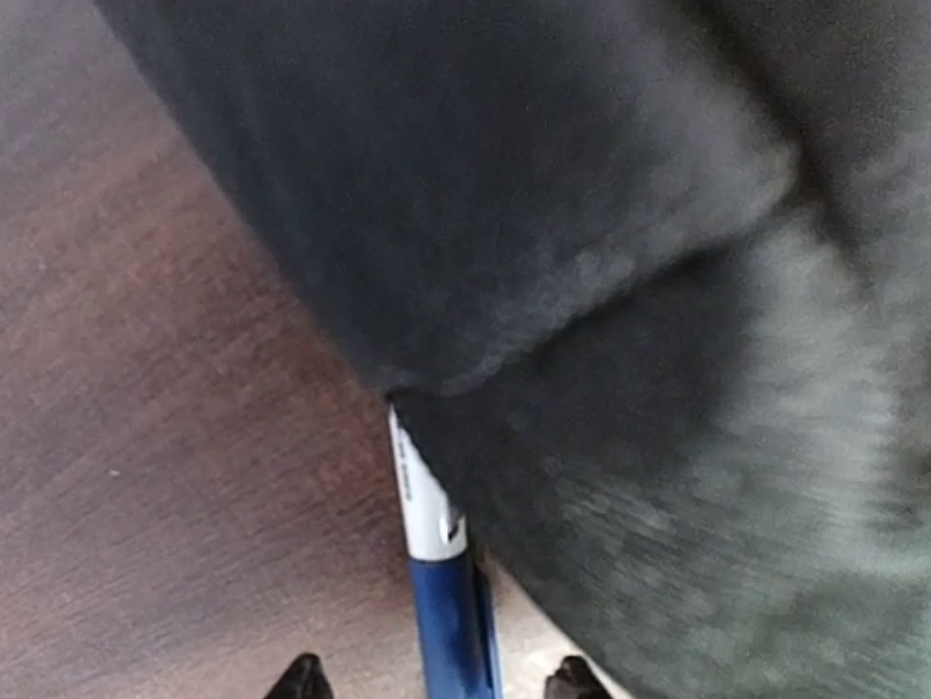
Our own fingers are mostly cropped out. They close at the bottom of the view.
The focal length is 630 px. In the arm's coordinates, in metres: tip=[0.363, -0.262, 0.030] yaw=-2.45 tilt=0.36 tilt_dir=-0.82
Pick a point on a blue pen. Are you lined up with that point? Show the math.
Blue pen: at (444, 611)
Going straight down, the gripper lands at: (439, 653)
Gap right in the picture ≈ 0.001 m
Gap up in the picture ≈ 0.008 m
Picture right, in the arm's axes = (cos(yaw), sin(yaw)) = (cos(-2.45), sin(-2.45)) = (-0.770, -0.638)
Picture up, in the arm's axes = (-sin(yaw), cos(yaw)) = (0.638, -0.770)
Move = gap right × picture right + gap up × picture up = 0.001 × (-0.770, -0.638) + 0.008 × (0.638, -0.770) = (0.004, -0.007) m
Goal = tip + move = (0.363, -0.262) + (0.004, -0.007) = (0.367, -0.269) m
Length of the move = √(0.004² + (-0.007)²) = 0.008 m
Lined up (within 0.02 m)? 0.008 < 0.02, so yes
